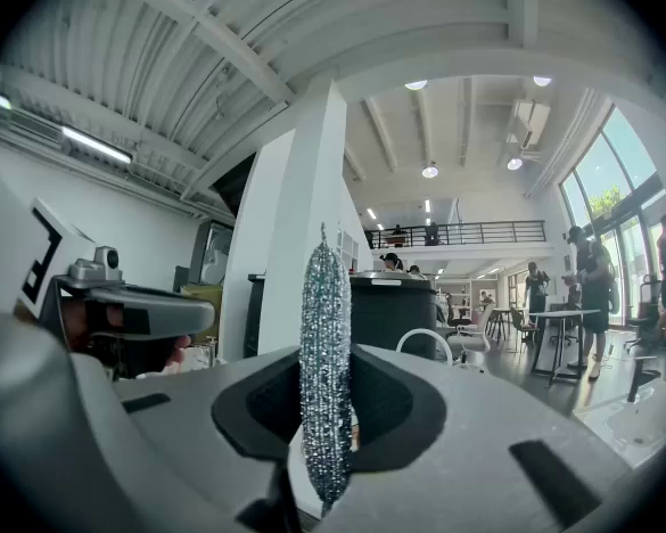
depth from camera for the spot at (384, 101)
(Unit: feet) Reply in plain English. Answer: Its depth is about 10.0 ft.
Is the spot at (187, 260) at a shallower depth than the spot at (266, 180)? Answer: No.
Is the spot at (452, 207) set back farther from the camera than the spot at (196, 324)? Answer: Yes.
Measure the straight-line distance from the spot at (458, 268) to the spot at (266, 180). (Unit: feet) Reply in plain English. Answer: roughly 22.0 ft
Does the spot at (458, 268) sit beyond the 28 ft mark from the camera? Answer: No.
